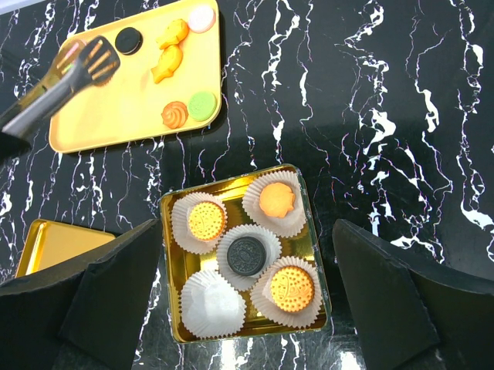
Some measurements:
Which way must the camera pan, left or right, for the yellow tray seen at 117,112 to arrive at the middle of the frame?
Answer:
left
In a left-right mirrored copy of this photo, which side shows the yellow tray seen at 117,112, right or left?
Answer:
right
